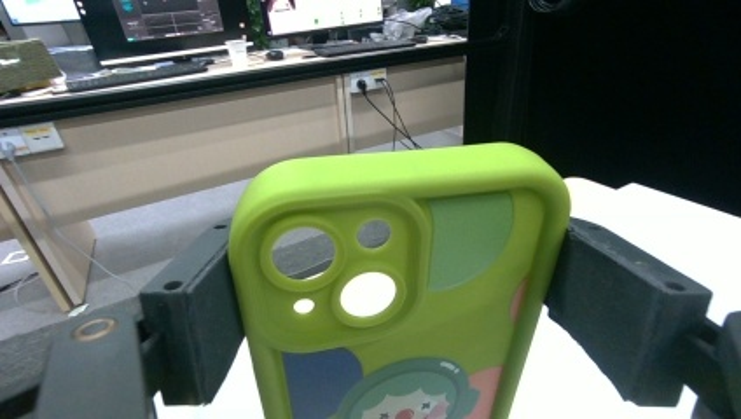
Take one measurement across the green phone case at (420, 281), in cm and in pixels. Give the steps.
Actual size ≈ 7.3 cm
Edge pixels: (235, 281), (549, 281)
Size in the image = 549 − 235 = 314 px
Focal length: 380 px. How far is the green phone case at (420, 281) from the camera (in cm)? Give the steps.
Depth = focal length × actual size / size in the image = 380 × 7.3 / 314 = 8.8 cm
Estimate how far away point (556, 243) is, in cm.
8.7
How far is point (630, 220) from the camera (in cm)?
50.4
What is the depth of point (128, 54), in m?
1.510
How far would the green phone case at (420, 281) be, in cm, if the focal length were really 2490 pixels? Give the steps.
Depth = focal length × actual size / size in the image = 2490 × 7.3 / 314 = 57.9 cm
